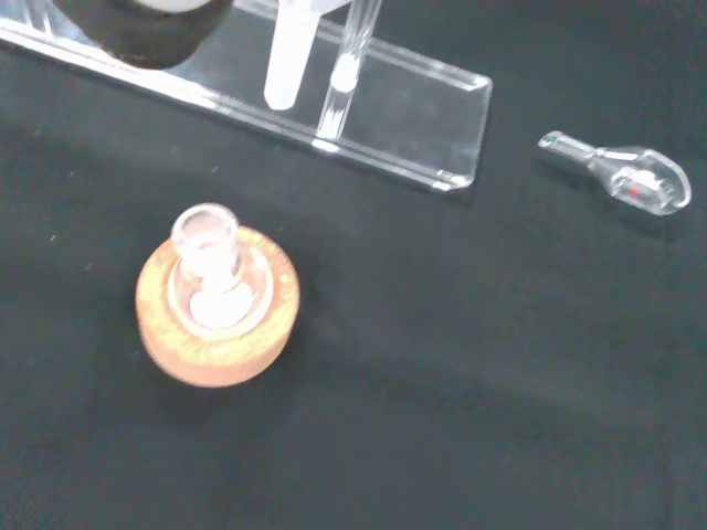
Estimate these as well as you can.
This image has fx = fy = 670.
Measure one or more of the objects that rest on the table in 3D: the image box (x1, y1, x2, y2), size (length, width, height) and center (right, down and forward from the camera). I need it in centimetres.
- round wooden stand: [136, 226, 299, 388]; [8.0, 7.1, 4.1]; [-6.6, 2.4, 34.1] cm

